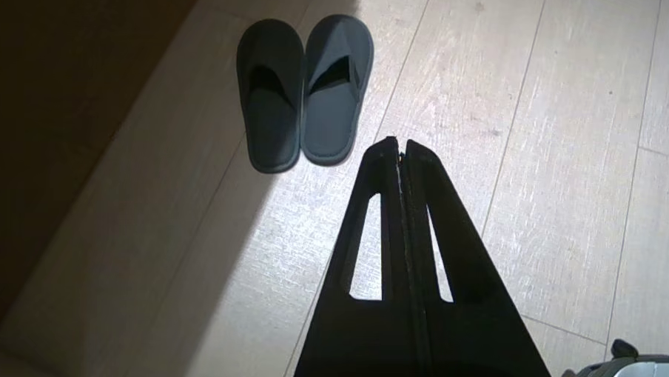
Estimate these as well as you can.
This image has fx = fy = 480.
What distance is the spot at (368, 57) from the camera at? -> Approximately 79.4 centimeters.
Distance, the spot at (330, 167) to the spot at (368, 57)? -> roughly 20.4 centimeters
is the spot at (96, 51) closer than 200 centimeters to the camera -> Yes.
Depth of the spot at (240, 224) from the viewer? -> It's 71.3 centimeters away.
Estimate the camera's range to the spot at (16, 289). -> 70.1 centimeters from the camera.
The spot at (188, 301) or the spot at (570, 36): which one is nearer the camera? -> The spot at (188, 301) is nearer.
